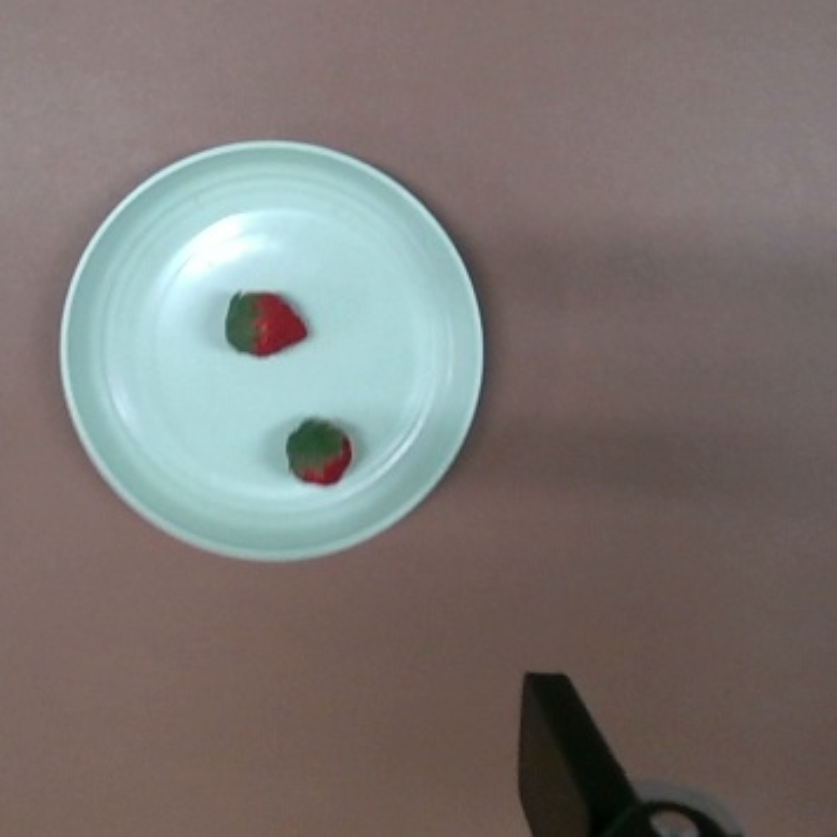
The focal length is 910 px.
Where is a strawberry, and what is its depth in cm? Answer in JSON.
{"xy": [266, 324], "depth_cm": 41.8}
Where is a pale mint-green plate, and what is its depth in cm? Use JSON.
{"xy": [181, 418], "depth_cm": 45.2}
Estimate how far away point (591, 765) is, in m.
0.119
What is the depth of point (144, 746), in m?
0.494
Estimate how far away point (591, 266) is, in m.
0.439
